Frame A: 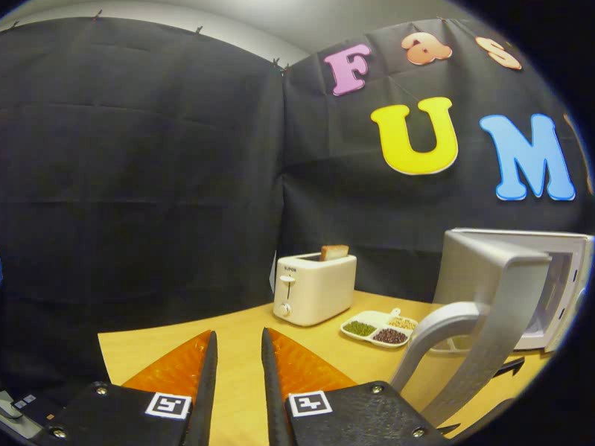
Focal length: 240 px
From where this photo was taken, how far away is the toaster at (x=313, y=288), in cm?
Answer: 49
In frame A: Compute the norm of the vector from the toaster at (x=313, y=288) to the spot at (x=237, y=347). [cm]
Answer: 21
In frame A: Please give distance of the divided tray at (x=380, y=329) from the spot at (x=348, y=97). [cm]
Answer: 95
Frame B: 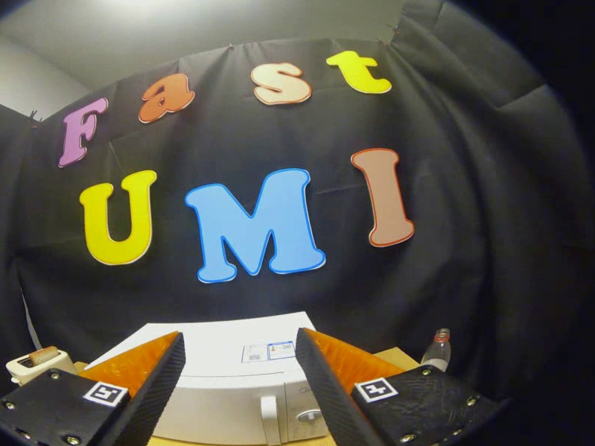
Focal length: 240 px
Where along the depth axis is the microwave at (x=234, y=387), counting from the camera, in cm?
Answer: 25
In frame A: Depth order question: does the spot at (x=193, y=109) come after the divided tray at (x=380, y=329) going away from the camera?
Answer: yes
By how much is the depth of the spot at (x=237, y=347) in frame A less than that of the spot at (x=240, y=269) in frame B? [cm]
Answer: 20
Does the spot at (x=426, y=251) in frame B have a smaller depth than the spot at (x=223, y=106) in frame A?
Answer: yes
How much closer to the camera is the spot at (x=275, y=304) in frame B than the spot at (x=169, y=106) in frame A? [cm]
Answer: 10
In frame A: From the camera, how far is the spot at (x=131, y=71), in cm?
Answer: 56
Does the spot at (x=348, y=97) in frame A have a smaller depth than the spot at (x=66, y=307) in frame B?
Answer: no
